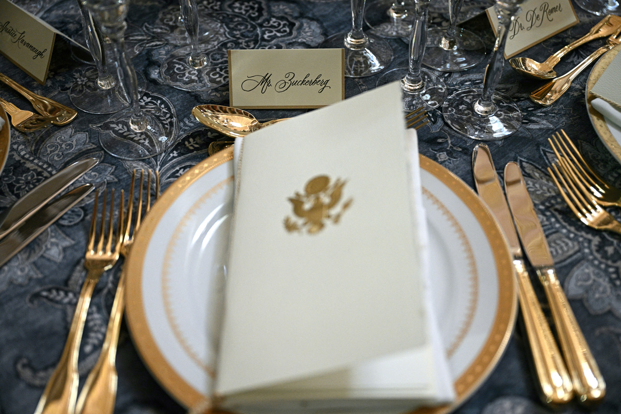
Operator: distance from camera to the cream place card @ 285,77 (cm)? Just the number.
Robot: 51
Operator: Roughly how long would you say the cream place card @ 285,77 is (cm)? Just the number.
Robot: 9
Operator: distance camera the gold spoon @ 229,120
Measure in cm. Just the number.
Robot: 49
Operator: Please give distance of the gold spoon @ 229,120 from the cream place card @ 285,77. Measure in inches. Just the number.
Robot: 2
